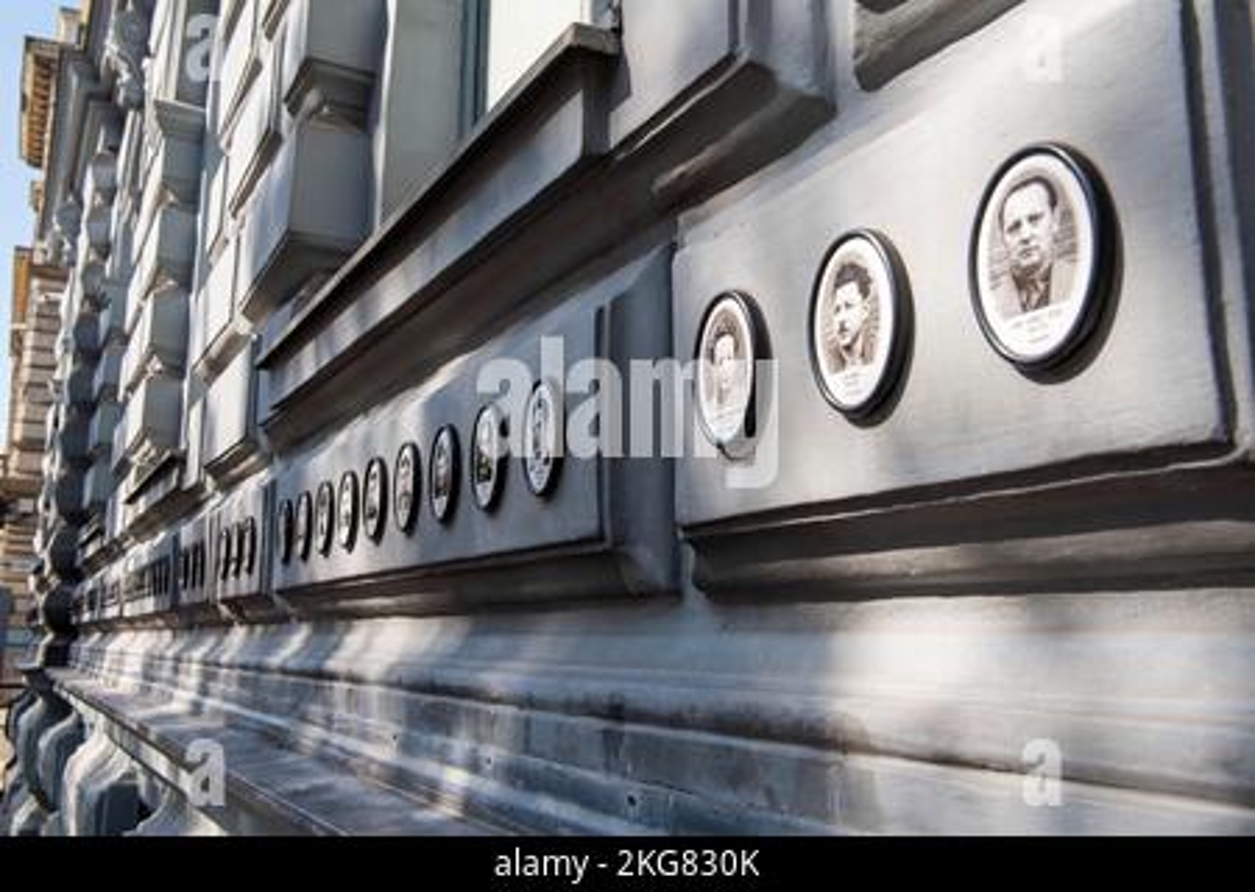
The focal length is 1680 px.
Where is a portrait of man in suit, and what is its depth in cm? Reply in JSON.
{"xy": [726, 369], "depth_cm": 228.2}
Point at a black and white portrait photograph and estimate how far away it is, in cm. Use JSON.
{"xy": [1038, 257], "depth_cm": 176.5}
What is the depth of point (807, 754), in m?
2.085
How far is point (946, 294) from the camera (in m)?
1.884
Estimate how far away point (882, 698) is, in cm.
196.7
